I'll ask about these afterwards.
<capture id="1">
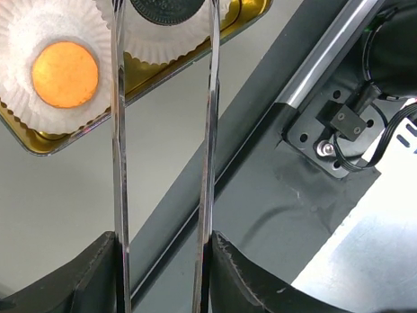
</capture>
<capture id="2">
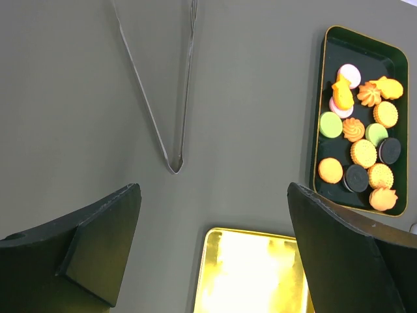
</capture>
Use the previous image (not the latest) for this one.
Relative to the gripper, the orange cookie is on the left.
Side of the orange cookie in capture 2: right.
